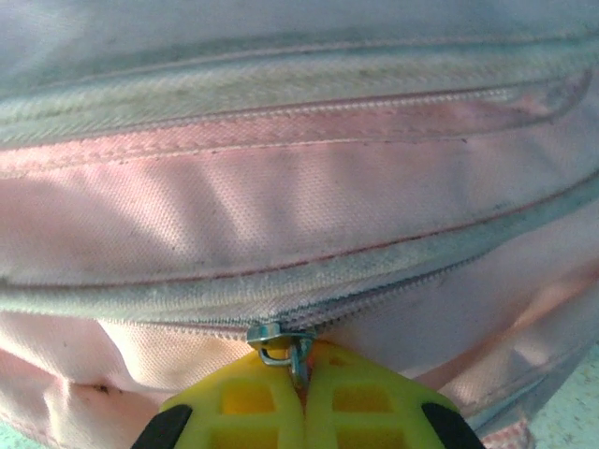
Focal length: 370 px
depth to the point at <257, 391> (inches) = 2.8
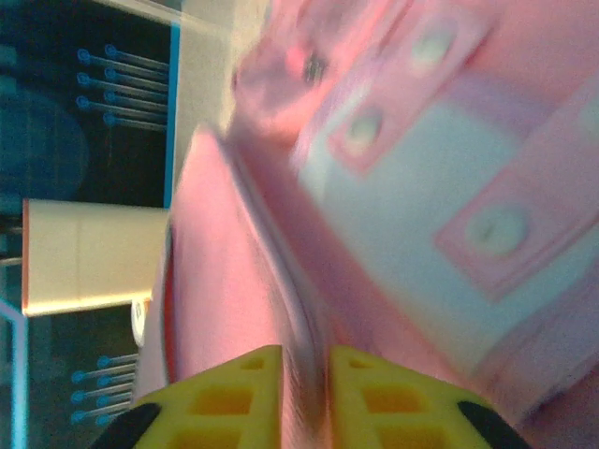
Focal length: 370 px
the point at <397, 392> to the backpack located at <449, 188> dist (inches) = 2.2
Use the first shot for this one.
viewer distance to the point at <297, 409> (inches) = 2.4
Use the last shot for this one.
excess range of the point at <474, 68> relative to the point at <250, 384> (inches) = 1.3
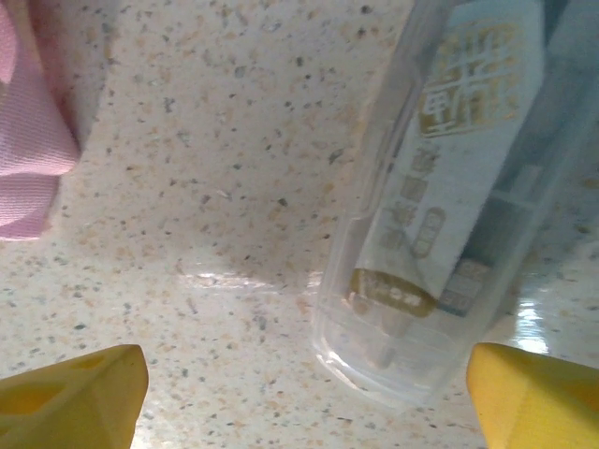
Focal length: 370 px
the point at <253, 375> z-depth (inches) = 5.2
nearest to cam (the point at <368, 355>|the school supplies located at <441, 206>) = school supplies located at <441, 206>
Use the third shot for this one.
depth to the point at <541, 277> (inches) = 4.0
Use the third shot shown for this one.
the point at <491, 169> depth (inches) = 3.2
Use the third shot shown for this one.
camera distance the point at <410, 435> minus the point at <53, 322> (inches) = -1.1
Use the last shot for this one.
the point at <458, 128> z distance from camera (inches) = 3.2
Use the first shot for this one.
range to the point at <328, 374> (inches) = 2.9
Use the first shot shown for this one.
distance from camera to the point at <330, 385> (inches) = 2.7
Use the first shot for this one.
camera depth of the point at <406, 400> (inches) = 2.5
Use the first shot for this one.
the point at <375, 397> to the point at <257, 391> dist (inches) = 0.9
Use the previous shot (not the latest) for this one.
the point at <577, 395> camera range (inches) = 3.0
